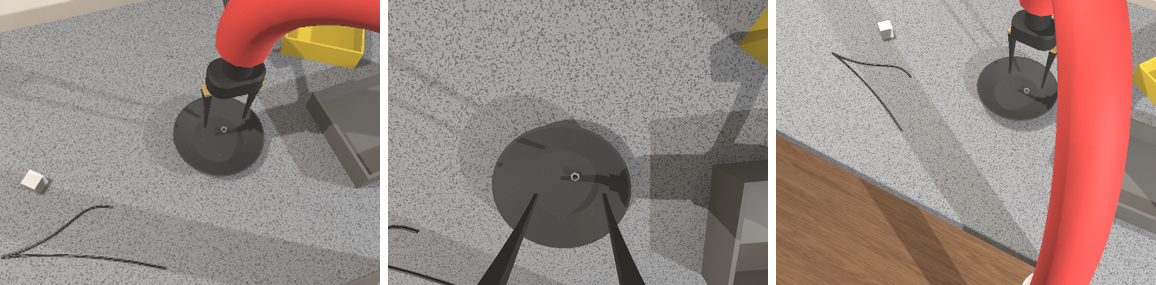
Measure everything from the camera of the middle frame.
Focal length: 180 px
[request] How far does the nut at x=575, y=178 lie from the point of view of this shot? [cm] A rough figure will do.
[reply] About 22 cm.
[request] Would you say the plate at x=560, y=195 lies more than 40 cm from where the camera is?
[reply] Nope.
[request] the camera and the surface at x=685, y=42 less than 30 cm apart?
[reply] Yep.
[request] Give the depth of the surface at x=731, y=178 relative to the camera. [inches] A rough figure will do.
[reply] About 8 in.
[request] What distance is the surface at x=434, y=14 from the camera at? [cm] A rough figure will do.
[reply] About 18 cm.
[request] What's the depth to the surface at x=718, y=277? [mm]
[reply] About 228 mm.
